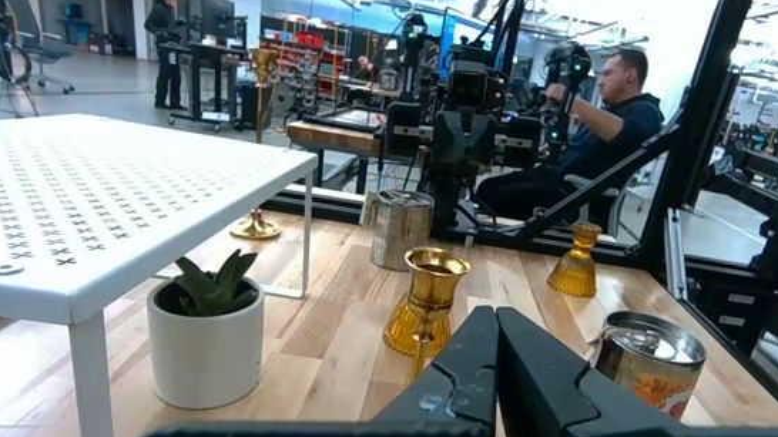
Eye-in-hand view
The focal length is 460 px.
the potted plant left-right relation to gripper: left
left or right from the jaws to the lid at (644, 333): right
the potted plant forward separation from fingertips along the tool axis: 7.8 inches
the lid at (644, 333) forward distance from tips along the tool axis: 8.5 inches
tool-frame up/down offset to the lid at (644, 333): down: 4.7 inches
